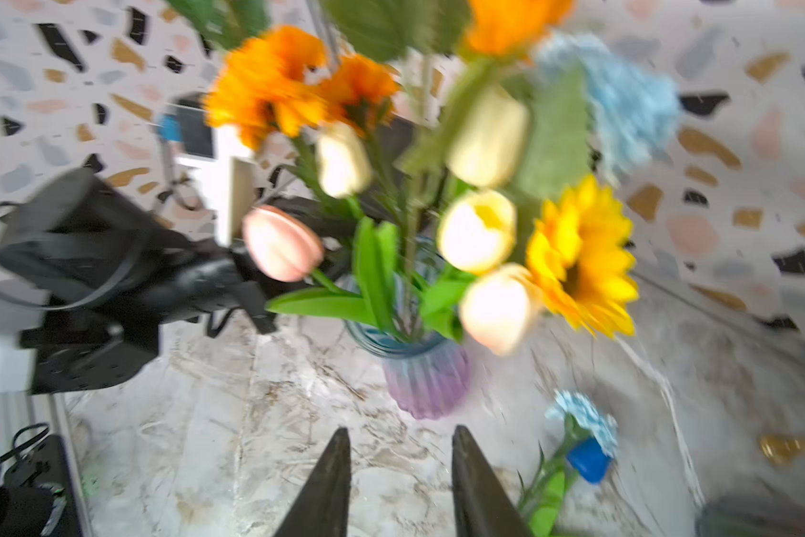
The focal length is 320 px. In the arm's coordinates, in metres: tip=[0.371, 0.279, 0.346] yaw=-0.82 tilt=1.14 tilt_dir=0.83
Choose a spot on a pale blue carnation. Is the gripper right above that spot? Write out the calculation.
Pale blue carnation: at (632, 97)
Spot straight below the gripper: (452, 508)
Offset right in the picture ≈ 0.097 m
Offset up in the picture ≈ 0.112 m
Picture right, in the arm's axes = (cos(yaw), sin(yaw)) = (cos(-0.82), sin(-0.82)) = (0.682, -0.731)
Picture up, in the arm's axes = (-sin(yaw), cos(yaw)) = (0.731, 0.682)
Move = offset right × picture right + offset up × picture up = 0.097 × (0.682, -0.731) + 0.112 × (0.731, 0.682) = (0.148, 0.005) m
Target = tip + move = (0.371, 0.279) + (0.148, 0.005) = (0.519, 0.284) m
Length of the move = √(0.148² + 0.005²) = 0.148 m
Lined up (within 0.02 m)? 0.148 ≥ 0.02, so no
